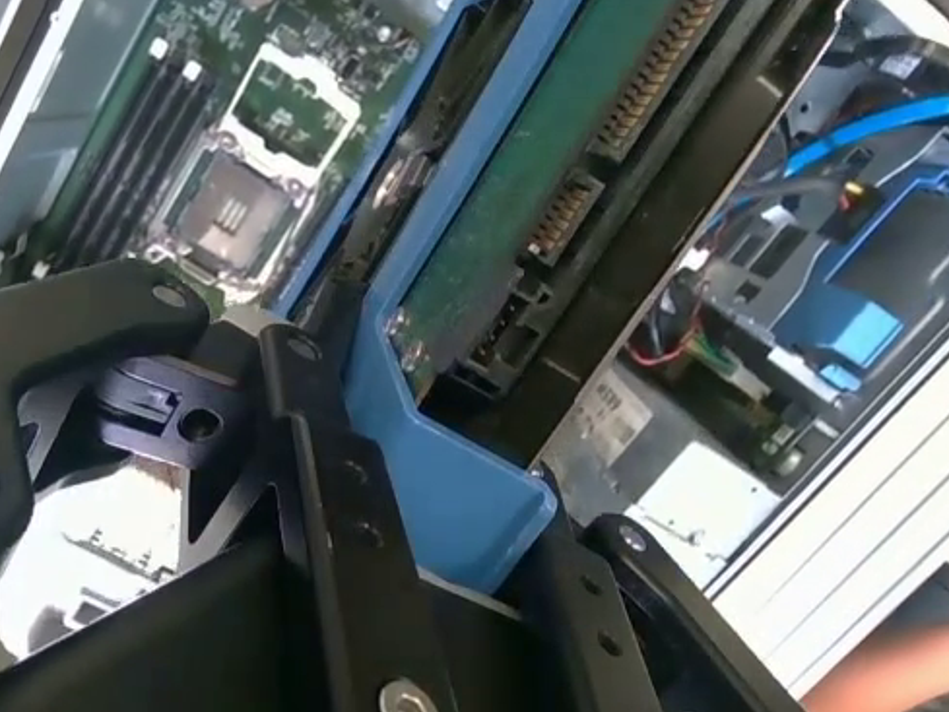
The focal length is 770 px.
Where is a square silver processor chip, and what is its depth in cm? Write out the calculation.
Position in the image: (237, 206)
Endpoints: (206, 255), (257, 174)
Apparent size = sqrt((257 - 206)^2 + (255 - 174)^2) = 96 px
Physical size: about 5.9 cm
Distance from the camera = focal length * physical size / apparent size = 770 * 5.9 / 96 = 47.3 cm
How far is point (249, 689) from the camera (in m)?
0.070
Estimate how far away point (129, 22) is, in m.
0.410
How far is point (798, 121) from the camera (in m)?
0.388
